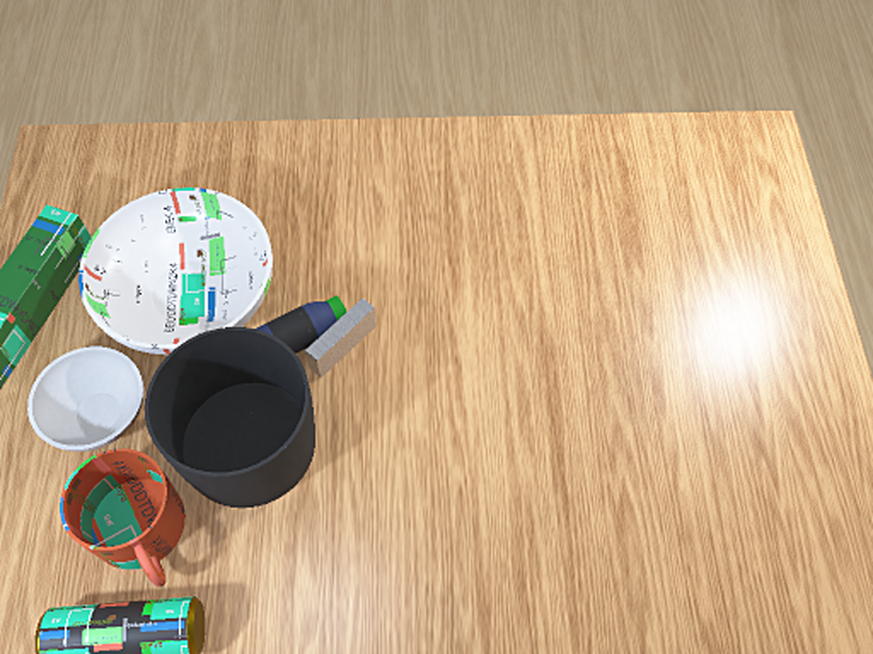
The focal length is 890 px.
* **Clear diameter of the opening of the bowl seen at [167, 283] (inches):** 8
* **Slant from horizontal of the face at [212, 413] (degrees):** 0
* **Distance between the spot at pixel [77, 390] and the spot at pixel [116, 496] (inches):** 5
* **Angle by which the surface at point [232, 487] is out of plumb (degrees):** 2
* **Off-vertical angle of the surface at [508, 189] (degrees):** 90
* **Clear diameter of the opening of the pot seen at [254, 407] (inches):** 6
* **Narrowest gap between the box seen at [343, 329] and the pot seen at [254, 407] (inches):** 1
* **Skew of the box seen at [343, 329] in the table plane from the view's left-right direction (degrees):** 48
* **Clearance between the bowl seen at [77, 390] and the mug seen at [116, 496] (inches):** 1
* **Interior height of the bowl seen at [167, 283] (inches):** 2
